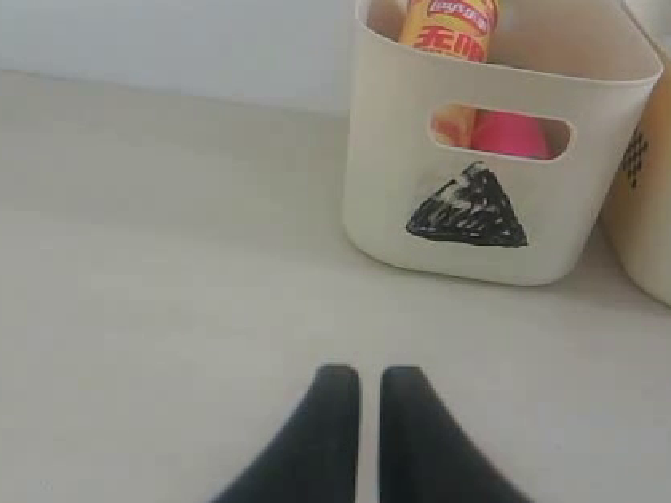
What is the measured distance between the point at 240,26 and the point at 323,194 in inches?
6.89

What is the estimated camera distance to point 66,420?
356 mm

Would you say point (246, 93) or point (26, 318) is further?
point (246, 93)

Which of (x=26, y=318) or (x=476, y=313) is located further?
(x=476, y=313)

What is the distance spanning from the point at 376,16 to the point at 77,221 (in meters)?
0.254

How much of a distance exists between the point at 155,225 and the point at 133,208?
0.026 metres

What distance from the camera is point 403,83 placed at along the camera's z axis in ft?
1.350

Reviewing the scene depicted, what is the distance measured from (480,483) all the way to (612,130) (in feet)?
1.235

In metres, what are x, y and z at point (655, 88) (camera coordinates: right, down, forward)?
(0.191, -0.097, 0.460)

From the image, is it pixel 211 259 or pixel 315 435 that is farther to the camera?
pixel 211 259

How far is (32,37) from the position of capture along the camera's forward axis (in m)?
0.650

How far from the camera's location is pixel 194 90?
26.33 inches

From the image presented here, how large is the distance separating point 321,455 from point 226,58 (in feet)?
1.968

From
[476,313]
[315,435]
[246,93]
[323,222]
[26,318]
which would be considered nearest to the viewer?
[315,435]

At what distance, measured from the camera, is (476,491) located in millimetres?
77

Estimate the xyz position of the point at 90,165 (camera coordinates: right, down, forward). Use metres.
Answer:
(-0.168, -0.059, 0.552)

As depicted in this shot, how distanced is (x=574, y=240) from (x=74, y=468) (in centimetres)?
30.4

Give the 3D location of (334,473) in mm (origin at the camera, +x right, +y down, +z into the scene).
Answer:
(0, 24, 84)

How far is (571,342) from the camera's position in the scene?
446 mm

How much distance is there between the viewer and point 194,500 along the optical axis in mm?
328

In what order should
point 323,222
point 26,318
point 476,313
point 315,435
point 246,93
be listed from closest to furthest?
point 315,435 < point 26,318 < point 476,313 < point 323,222 < point 246,93

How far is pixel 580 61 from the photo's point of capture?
0.576m

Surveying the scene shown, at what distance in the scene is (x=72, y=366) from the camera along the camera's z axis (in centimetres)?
38.4
